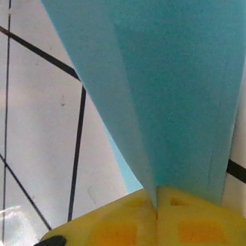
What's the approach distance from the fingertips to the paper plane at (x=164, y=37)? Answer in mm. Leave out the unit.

24

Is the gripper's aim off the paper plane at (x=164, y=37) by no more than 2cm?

nope

